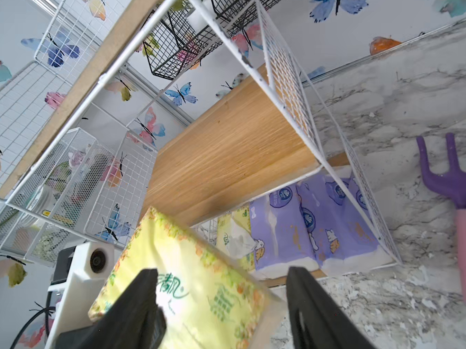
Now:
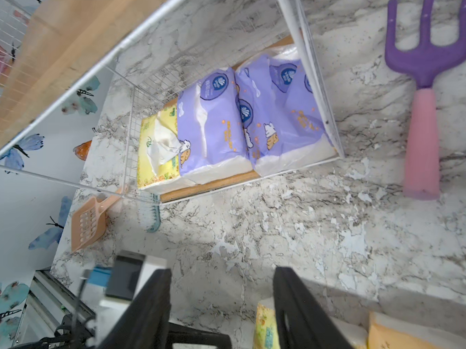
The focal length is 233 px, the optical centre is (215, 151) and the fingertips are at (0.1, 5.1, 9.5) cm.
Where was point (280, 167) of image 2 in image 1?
[345, 269]
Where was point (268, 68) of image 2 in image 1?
[324, 185]
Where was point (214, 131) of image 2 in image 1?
[284, 234]
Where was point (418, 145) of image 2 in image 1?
out of view
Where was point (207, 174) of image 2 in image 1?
[279, 270]
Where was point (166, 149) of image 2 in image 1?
[242, 246]
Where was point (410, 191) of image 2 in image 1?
out of view
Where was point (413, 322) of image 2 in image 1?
out of view
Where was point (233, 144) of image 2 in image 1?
[301, 246]
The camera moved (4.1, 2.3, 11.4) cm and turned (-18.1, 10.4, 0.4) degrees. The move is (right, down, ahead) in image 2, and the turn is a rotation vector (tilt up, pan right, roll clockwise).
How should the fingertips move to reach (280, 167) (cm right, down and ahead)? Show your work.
Same point in image 1: (345, 269)
Lens distortion: small, but non-square pixels can throw off triangulation
Depth ≈ 25.9 cm
Right of the camera ≈ 7.2 cm
Down from the camera ≈ 1.6 cm
From the fingertips = (right, down, depth) - fingertips = (7.2, 1.6, 25.9) - (0.1, 5.1, 9.5) = (7.1, -3.5, 16.4) cm
Between the fingers? no
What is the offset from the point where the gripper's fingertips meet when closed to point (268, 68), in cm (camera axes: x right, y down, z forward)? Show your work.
Same point in image 1: (324, 185)
Lens distortion: small, but non-square pixels can throw off triangulation
Depth ≈ 29.3 cm
Right of the camera ≈ 6.6 cm
Down from the camera ≈ -9.8 cm
From the fingertips = (right, down, depth) - fingertips = (6.6, -9.8, 29.3) - (0.1, 5.1, 9.5) = (6.5, -14.9, 19.8) cm
Between the fingers? no
